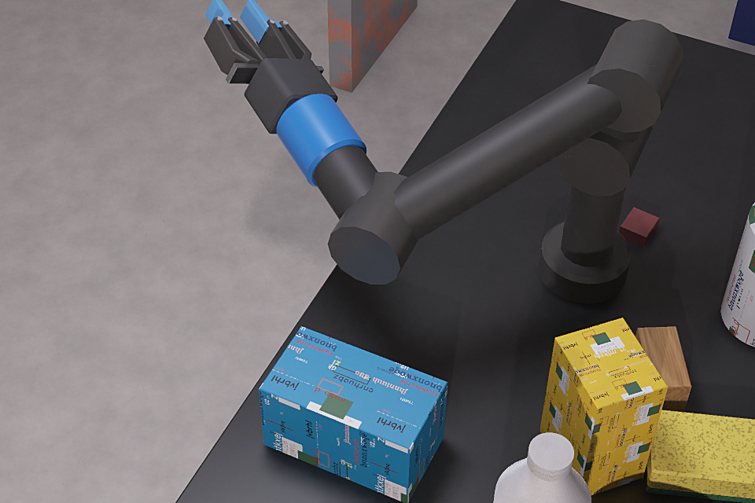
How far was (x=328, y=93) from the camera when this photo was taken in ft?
3.68

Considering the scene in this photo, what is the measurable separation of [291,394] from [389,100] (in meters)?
1.44

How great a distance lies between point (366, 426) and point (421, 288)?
0.23 m

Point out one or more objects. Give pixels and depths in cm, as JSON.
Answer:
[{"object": "box", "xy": [353, 413], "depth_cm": 102.9}]

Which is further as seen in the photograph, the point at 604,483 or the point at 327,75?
the point at 327,75

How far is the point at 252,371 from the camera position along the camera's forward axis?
6.550 feet

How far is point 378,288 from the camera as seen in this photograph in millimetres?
1221

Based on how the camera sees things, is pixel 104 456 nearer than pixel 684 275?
No

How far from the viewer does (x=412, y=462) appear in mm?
1030

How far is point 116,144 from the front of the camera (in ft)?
7.67

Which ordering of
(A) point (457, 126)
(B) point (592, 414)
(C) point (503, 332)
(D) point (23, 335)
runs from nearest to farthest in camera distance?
(B) point (592, 414) → (C) point (503, 332) → (A) point (457, 126) → (D) point (23, 335)

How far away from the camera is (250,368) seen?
2001 millimetres

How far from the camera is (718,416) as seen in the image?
3.566 ft

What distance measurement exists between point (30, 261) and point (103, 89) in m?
0.43

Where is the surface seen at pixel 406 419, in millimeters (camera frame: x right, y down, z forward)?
(22, 130, 1026)

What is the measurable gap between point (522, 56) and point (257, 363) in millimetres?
755

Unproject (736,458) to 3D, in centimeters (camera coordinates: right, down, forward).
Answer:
(28.6, 16.5, 105.9)

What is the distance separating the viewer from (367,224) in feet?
3.35
